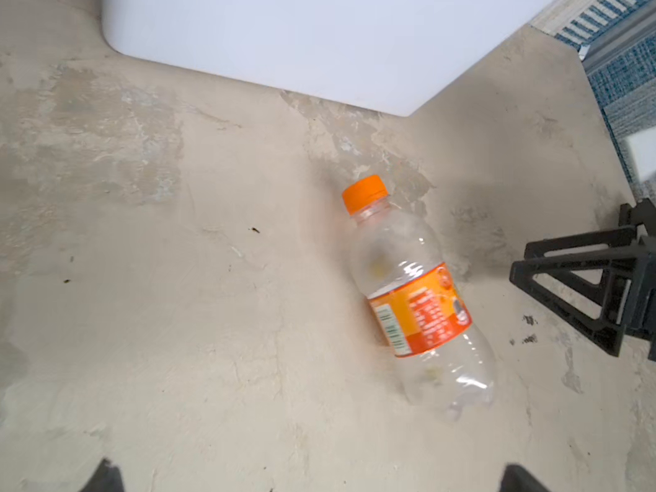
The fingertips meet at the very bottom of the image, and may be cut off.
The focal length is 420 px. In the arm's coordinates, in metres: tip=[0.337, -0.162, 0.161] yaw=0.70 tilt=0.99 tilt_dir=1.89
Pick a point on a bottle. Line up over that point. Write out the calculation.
Bottle: pixel (398, 267)
Where the gripper would land: (164, 466)
Error right in the image ~ 0.118 m
Error up in the image ~ 0.104 m
Image right, in the arm's axes = (cos(yaw), sin(yaw)) = (cos(0.70), sin(0.70)) = (0.765, 0.644)
Image up, in the arm's axes = (-sin(yaw), cos(yaw)) = (-0.644, 0.765)
Move = error right * image right + error up * image up = 0.118 * (0.765, 0.644) + 0.104 * (-0.644, 0.765) = (0.023, 0.156) m
Goal = tip + move = (0.337, -0.162) + (0.023, 0.156) = (0.360, -0.006) m
Distance to move = sqrt(0.023**2 + 0.156**2) = 0.158 m
Already lined up (within 0.02 m)? 0.158 >= 0.02, so no
